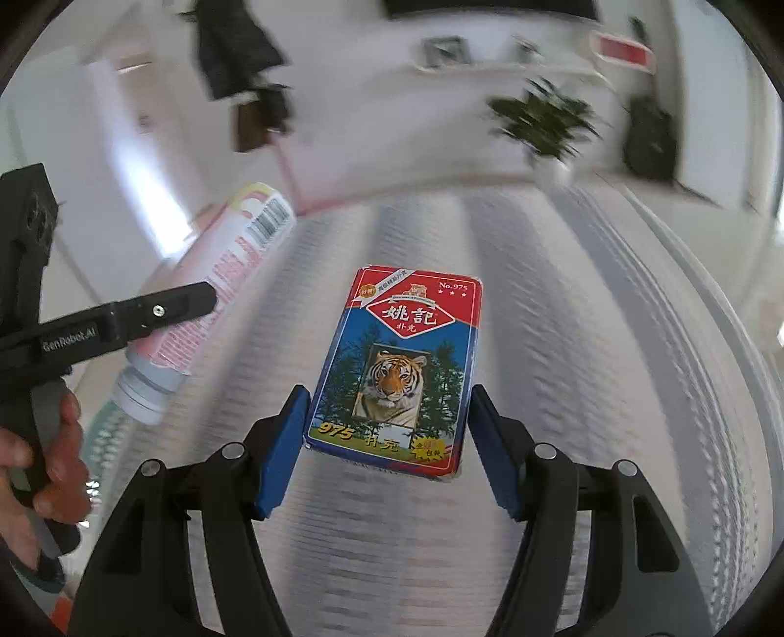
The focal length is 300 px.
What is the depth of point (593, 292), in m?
0.224
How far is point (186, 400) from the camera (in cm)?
24.6
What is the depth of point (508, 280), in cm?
25.9
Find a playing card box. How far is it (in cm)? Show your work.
Pixel: (390, 399)
Edge pixels: (327, 356), (470, 380)
Apparent size = sqrt((470 - 327)^2 + (380 - 356)^2) = 145 px
Actual size: about 6.0 cm
Distance = focal length * actual size / apparent size = 300 * 6.0 / 145 = 12.4 cm
